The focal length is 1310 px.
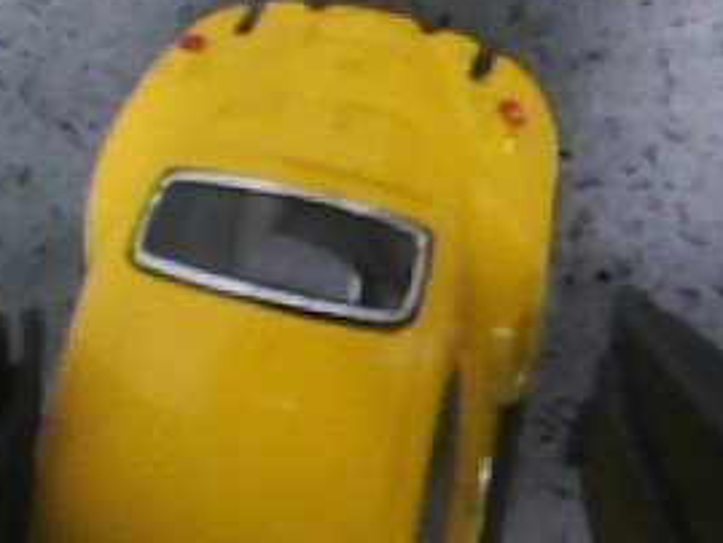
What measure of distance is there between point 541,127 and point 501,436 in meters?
0.033

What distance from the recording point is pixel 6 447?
0.108 meters

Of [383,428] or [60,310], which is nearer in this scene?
[383,428]

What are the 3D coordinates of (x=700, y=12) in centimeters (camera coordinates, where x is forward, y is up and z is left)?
(13.4, 2.6, -3.5)

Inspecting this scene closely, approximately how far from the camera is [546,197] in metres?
0.124

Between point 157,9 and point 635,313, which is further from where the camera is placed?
point 157,9

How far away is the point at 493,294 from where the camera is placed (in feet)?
0.390

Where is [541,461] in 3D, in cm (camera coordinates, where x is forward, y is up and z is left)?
(14.8, -2.0, -1.9)

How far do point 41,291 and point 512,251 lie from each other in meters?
0.065

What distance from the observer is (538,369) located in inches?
5.74

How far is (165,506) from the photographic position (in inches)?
4.24

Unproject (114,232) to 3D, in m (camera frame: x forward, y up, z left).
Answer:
(0.116, 0.003, 0.022)

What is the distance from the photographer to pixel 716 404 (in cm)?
9.8

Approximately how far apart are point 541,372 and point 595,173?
0.022m

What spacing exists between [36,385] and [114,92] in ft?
0.153

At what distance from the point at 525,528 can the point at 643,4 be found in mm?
58

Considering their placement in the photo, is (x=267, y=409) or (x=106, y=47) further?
(x=106, y=47)

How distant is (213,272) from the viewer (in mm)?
111

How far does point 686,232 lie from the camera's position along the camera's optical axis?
0.139m

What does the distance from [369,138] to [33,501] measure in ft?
0.136

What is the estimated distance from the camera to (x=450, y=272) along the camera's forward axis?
0.371 ft
